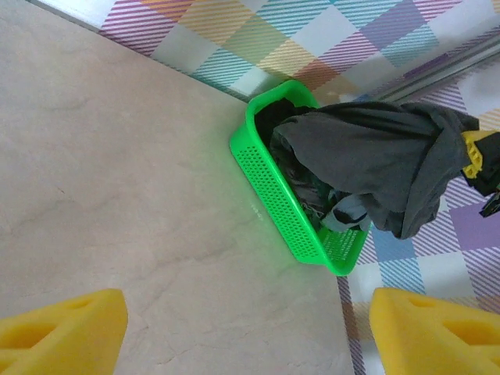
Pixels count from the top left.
[INFO] the lifted t-shirt located at [375, 156] L/R of the fingertips: right
[INFO] jaw tips to the lifted t-shirt located at [375, 156] forward along the approach axis (centimeters): 34
